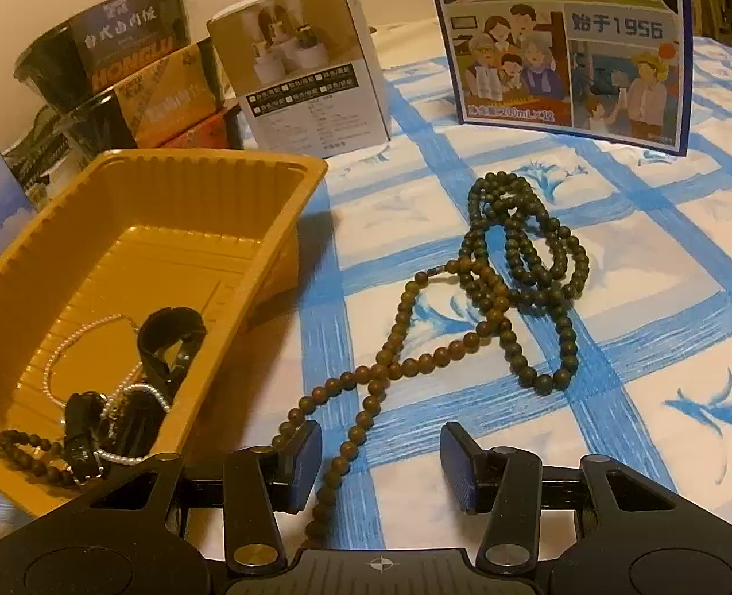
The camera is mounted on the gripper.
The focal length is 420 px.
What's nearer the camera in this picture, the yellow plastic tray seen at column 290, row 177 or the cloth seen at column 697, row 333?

cloth

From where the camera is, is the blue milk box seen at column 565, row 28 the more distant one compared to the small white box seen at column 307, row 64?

No.

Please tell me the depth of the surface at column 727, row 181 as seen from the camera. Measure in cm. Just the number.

23.7

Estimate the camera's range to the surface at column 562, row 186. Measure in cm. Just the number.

27.8

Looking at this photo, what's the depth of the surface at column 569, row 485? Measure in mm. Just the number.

78

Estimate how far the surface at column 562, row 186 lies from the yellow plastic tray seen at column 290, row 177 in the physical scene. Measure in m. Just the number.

0.193

